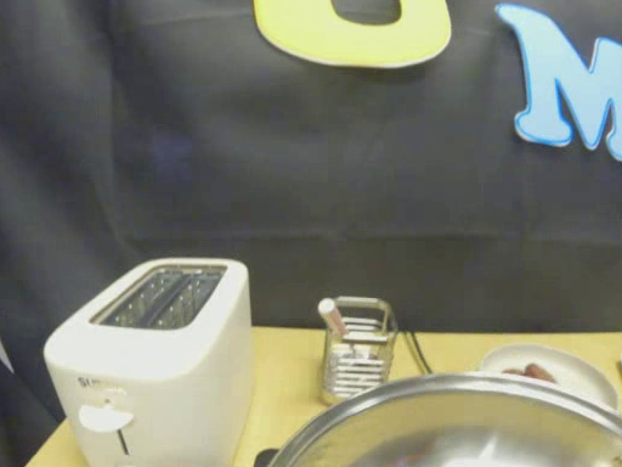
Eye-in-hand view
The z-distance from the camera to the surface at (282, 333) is 0.584 m.
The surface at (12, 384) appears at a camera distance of 0.514 m.
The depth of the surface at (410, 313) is 0.618 m.
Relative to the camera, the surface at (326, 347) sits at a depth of 0.420 m.
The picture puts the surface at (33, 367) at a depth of 0.582 m.
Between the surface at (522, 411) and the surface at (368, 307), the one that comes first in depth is the surface at (522, 411).
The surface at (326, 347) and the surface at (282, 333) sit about 0.178 m from each other.
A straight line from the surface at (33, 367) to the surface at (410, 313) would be 0.732 m long.
